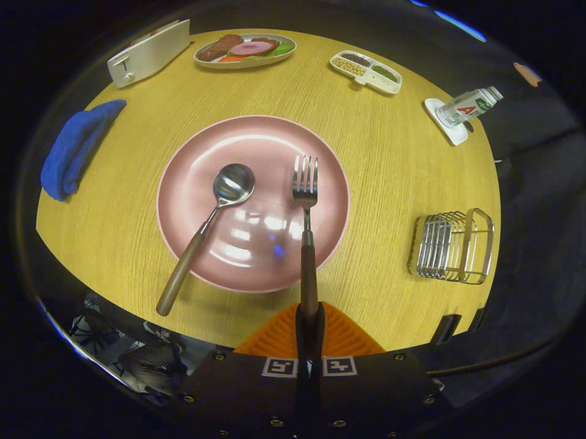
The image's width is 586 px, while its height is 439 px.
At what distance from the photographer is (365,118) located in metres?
0.270

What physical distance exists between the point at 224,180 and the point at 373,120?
25.8 cm

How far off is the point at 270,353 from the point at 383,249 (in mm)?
218

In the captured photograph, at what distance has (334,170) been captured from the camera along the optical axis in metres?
0.216

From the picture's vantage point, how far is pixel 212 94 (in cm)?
22.9

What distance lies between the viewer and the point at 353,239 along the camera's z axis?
0.239m

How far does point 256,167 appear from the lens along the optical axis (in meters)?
0.219

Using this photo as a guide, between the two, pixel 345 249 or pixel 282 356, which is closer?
pixel 282 356

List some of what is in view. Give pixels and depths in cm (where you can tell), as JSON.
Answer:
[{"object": "folded blue cloth", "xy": [75, 148]}, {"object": "tabletop", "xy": [394, 177], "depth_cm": 26.4}, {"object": "fork", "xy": [306, 231]}, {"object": "white coaster", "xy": [457, 136], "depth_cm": 31.3}, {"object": "small bottle", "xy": [470, 106]}, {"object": "wire cutlery holder", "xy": [453, 246]}]

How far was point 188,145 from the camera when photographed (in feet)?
0.616

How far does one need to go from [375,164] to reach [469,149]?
0.355 metres

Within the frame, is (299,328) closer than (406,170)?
Yes

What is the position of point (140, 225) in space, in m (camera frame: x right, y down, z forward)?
(-0.187, 0.005, 0.191)

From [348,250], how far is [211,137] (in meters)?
0.226

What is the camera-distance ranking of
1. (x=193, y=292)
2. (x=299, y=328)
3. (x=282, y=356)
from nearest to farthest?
(x=282, y=356)
(x=299, y=328)
(x=193, y=292)

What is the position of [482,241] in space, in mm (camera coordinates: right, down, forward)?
(429, 51, 301)

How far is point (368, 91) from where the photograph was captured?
28.6cm

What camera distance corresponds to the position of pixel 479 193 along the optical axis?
1.036 ft
